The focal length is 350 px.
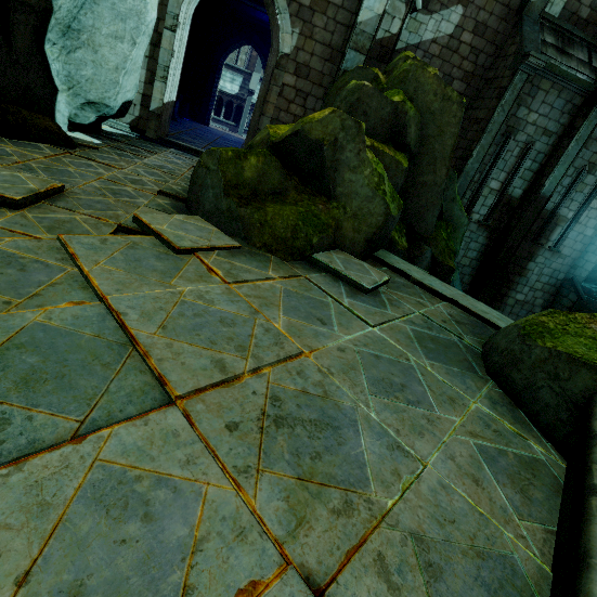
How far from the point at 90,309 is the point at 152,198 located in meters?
3.60

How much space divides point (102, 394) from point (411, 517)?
6.33 ft

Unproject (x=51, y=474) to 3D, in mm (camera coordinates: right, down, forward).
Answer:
(-1133, 799, 1592)

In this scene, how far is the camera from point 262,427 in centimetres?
226

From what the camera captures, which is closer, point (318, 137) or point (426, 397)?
point (426, 397)

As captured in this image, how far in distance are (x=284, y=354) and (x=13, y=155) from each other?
5.45 metres

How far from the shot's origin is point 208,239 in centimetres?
442

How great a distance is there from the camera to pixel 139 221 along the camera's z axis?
14.0 feet

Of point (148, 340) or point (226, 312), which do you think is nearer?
point (148, 340)

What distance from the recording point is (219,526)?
66.3 inches

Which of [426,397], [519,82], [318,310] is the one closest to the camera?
[426,397]

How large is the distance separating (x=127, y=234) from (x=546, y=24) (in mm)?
14581

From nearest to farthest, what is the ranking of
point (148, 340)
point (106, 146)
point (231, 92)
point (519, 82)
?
1. point (148, 340)
2. point (106, 146)
3. point (519, 82)
4. point (231, 92)

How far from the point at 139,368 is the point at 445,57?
13.9 m

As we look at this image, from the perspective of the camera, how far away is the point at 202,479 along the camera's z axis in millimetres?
1839

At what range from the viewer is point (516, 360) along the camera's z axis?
387 cm

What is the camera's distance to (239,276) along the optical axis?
13.1ft

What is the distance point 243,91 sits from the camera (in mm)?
30787

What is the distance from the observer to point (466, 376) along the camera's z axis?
3.96m

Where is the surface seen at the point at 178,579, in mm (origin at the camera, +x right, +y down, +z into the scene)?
(-491, 1133, 1455)

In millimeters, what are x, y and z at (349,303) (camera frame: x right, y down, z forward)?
(642, 58, 4468)

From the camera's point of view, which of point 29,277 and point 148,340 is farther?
point 29,277

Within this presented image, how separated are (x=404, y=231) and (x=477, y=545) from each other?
24.1 feet
